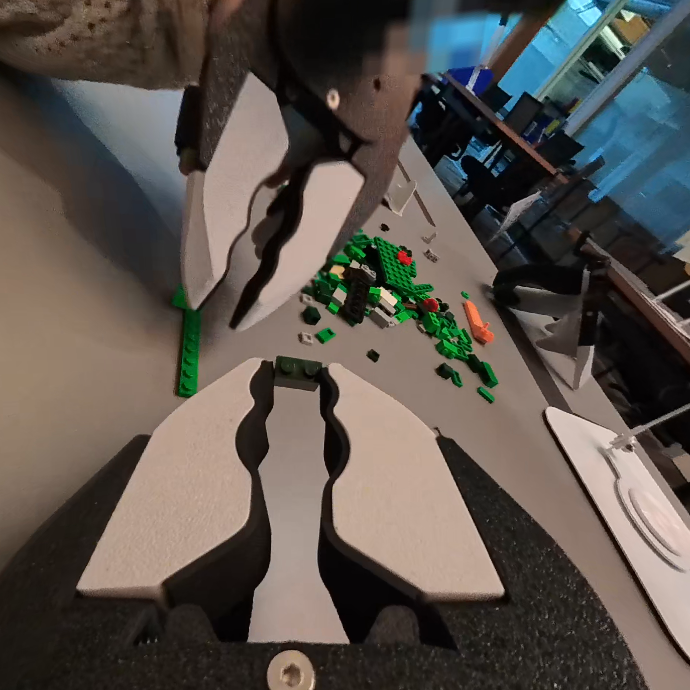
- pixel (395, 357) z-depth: 32.0 centimetres
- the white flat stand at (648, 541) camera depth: 35.8 centimetres
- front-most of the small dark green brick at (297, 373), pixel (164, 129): the small dark green brick at (297, 373)
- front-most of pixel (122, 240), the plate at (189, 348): the plate at (189, 348)
